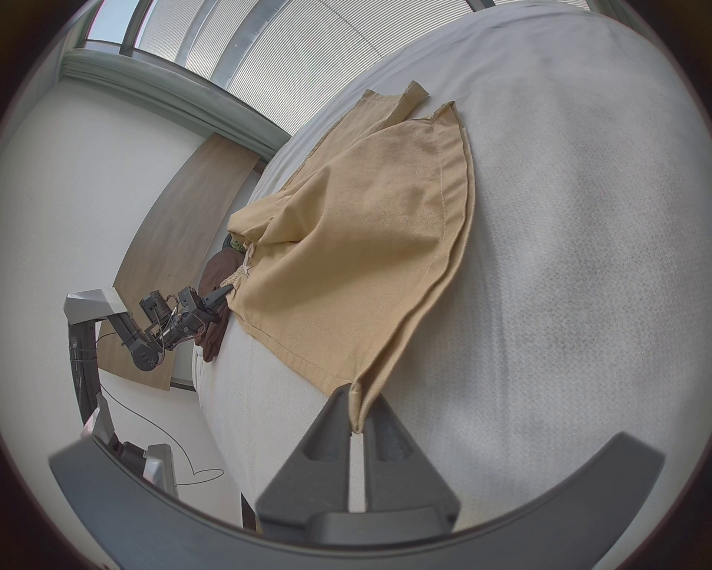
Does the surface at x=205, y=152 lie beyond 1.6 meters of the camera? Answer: No.
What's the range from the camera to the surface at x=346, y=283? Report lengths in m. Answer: 0.136 meters.
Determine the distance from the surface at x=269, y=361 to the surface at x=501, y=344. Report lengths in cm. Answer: 21.1 centimeters.
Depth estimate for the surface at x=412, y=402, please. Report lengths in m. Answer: 0.083 meters.
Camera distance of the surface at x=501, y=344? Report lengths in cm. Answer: 6.6 centimeters.
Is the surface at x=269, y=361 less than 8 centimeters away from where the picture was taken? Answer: No.
